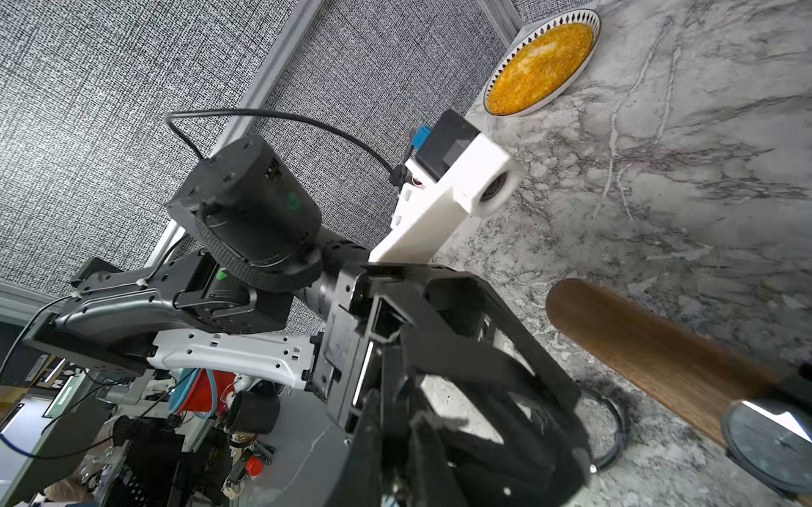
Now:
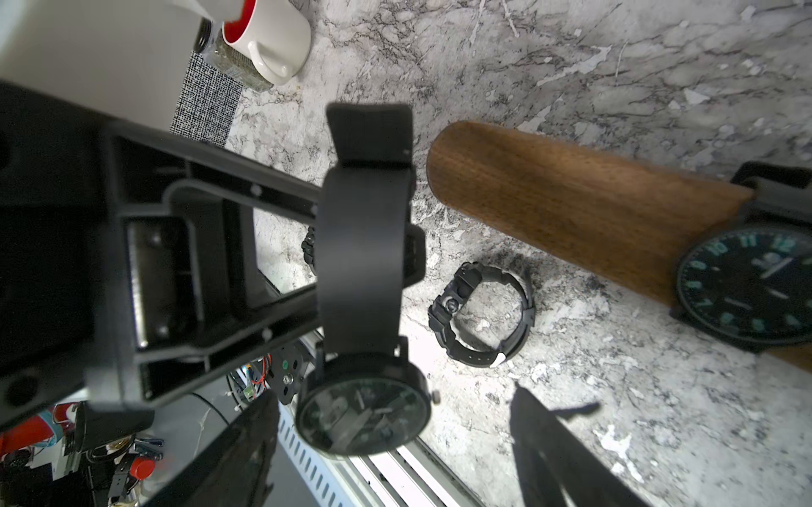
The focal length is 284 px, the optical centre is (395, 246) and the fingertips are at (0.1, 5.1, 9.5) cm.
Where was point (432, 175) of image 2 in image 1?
[549, 307]
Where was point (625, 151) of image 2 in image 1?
[726, 329]
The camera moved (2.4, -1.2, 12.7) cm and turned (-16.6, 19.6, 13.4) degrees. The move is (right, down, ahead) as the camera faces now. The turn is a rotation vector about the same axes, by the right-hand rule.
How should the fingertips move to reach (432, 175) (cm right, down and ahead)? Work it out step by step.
Same point in image 1: (549, 307)
Lens distortion: small, but non-square pixels can throw off triangulation
Estimated depth: about 17.7 cm
Right of the camera: about 2.3 cm
Down from the camera: about -4.1 cm
From the fingertips = (right, down, depth) - fingertips = (2.3, -4.1, 17.7) - (0.1, 5.1, 9.5) = (2.2, -9.2, 8.2) cm
Between the fingers? no
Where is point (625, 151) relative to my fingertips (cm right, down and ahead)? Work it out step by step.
Same point in image 1: (726, 329)
Lens distortion: small
Without the rotation = (726, 329) rotated by (16.6, -19.6, -13.4) degrees = (556, 186)
Disparity in x = 556 - 625 = -69 px
Pixels from centre = 556 - 395 = 161 px
Depth = (focal length * move right - pixels from centre * move ahead) / disparity = (284 * 2.4 - 161 * 12.7) / (-69) = (681.6 - 2044.7) / (-69) = -1363.1 / (-69) = 19.8 cm
Right of the camera: about 16.1 cm
Down from the camera: about -6.1 cm
From the fingertips = (right, down, depth) - fingertips = (16.1, -6.1, 19.8) - (0.1, 5.1, 9.5) = (16.0, -11.2, 10.3) cm
Between the fingers? no
